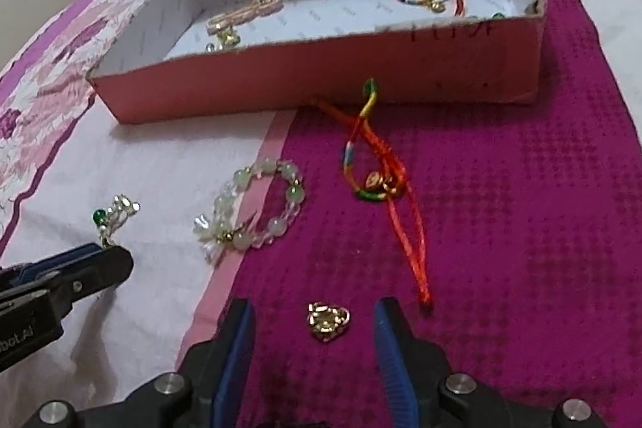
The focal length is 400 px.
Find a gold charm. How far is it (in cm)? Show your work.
Location: (330, 321)
Edge pixels: (308, 322), (349, 322)
Size in pixels = 349 - 308 = 41 px
True size ≈ 1.5 cm
Distance = focal length * true size / size in pixels = 400 * 1.5 / 41 = 14.6 cm
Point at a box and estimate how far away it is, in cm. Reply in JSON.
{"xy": [160, 50], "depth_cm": 29.7}
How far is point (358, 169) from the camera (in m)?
0.18
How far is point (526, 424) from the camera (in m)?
0.07
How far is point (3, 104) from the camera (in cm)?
43.2
